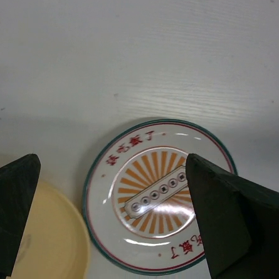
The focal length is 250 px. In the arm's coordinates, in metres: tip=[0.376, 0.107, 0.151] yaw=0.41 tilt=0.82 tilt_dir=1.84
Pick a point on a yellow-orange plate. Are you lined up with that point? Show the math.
Yellow-orange plate: at (59, 238)
Spot straight below the gripper: (98, 136)
Gap right in the image ≈ -0.050 m
Gap up in the image ≈ -0.125 m
Image right, in the arm's axes = (cos(yaw), sin(yaw)) = (cos(0.41), sin(0.41)) = (0.917, 0.399)
Image up, in the arm's axes = (-sin(yaw), cos(yaw)) = (-0.399, 0.917)
Move = gap right × image right + gap up × image up = -0.050 × (0.917, 0.399) + (-0.125) × (-0.399, 0.917) = (0.004, -0.135) m
Target = tip + move = (0.376, 0.107) + (0.004, -0.135) = (0.380, -0.028) m
Distance to move = √(0.004² + (-0.135)²) = 0.135 m
Lined up (within 0.02 m)? 0.135 ≥ 0.02, so no
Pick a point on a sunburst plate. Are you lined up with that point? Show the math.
Sunburst plate: at (159, 194)
Spot straight below the gripper: (98, 136)
Gap right in the image ≈ 0.077 m
Gap up in the image ≈ -0.076 m
Image right, in the arm's axes = (cos(yaw), sin(yaw)) = (cos(0.41), sin(0.41)) = (0.917, 0.399)
Image up, in the arm's axes = (-sin(yaw), cos(yaw)) = (-0.399, 0.917)
Move = gap right × image right + gap up × image up = 0.077 × (0.917, 0.399) + (-0.076) × (-0.399, 0.917) = (0.101, -0.039) m
Target = tip + move = (0.376, 0.107) + (0.101, -0.039) = (0.477, 0.068) m
Distance to move = √(0.101² + (-0.039)²) = 0.108 m
Lined up (within 0.02 m)? 0.108 ≥ 0.02, so no
